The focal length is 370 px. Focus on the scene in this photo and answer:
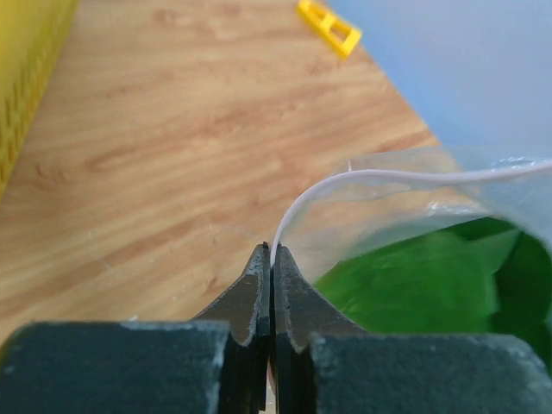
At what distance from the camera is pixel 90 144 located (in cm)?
36.5

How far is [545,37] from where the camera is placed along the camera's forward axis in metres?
0.563

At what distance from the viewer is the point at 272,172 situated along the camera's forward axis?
453 millimetres

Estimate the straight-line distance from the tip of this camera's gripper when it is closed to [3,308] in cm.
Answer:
24.1

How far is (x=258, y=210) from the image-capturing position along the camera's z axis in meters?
0.416

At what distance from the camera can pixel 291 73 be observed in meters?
0.567

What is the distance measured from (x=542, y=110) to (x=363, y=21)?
37.2 cm

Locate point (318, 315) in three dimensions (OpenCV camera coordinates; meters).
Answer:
(0.009, 0.024, 0.082)

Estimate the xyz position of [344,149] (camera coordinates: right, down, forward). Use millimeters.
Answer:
(98, -82, 535)

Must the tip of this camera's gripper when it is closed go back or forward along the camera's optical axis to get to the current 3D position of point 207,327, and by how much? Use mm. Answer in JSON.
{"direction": "back", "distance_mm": 114}

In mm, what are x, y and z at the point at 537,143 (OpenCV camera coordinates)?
(437, -106, 617)

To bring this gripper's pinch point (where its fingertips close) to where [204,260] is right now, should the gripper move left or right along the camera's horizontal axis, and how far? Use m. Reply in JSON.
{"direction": "left", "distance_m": 0.067}

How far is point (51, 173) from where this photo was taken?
0.334 m

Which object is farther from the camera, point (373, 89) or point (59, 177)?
point (373, 89)

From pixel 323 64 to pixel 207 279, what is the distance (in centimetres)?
43.0

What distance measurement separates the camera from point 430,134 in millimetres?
664

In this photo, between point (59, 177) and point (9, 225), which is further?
point (59, 177)

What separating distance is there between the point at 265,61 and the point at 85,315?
41.9 cm

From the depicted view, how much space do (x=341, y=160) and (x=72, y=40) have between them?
35.8cm

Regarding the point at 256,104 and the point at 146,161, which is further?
the point at 256,104

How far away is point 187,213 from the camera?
0.375 metres

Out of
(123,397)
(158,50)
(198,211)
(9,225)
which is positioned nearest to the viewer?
(123,397)

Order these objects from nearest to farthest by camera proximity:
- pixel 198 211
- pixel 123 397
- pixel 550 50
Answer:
pixel 123 397
pixel 198 211
pixel 550 50

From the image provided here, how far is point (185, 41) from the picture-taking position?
49.7cm

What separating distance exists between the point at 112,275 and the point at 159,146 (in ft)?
0.490

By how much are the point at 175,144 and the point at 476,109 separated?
0.546 m

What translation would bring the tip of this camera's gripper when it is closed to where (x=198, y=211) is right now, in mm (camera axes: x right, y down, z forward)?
(-78, -14, 234)
